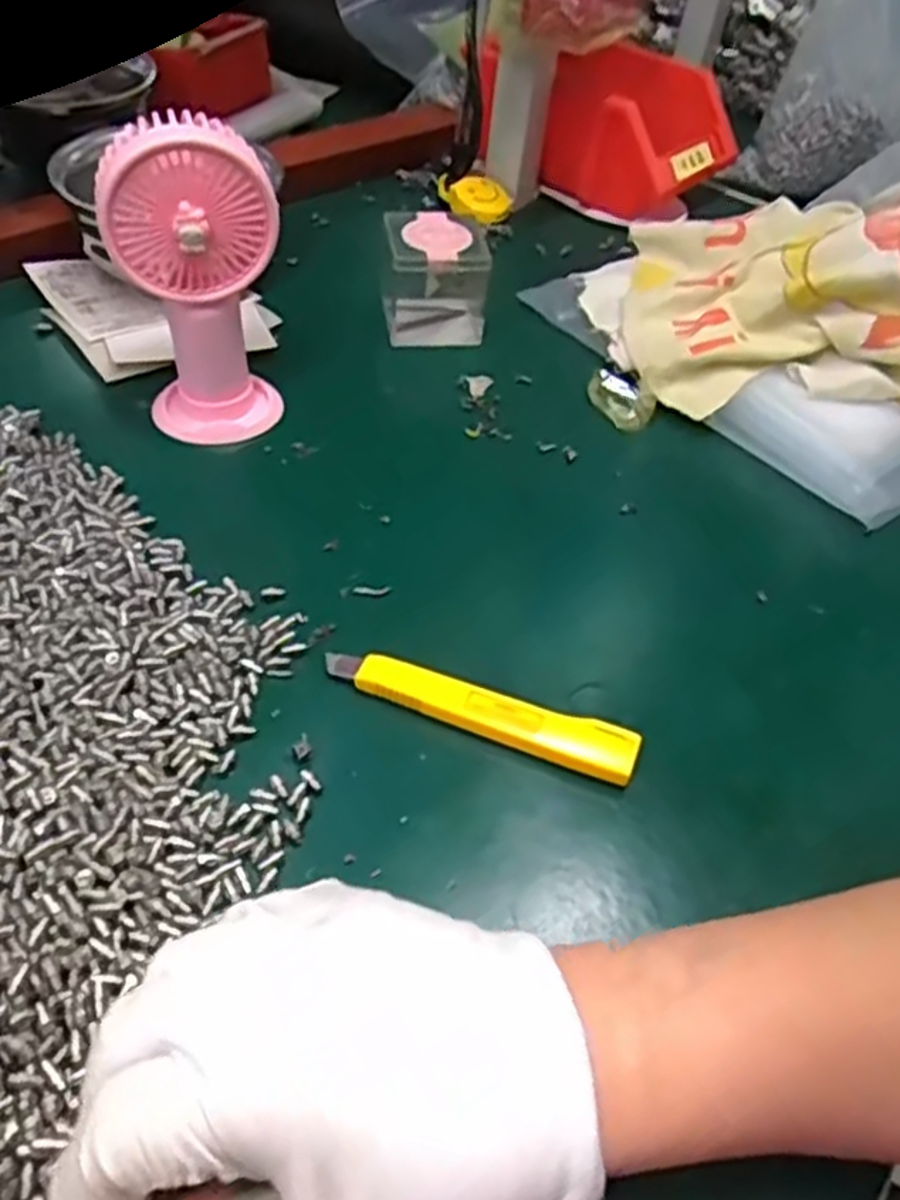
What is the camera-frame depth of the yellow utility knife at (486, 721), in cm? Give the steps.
Opposite edges: (324, 658), (636, 762)
Real size across the view: about 13.0 cm
Size in the image = sqrt((636 - 324)^2 + (762 - 658)^2) = 329 px
Focal length: about 920 px
Distance = focal length * real size / size in the image = 920 * 13.0 / 329 = 36.4 cm
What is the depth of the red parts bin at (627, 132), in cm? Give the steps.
Opposite edges: (543, 145), (737, 145)
Real size across the view: about 14.4 cm
Size in the image = 737 - 543 = 194 px
Distance = focal length * real size / size in the image = 920 * 14.4 / 194 = 68.3 cm
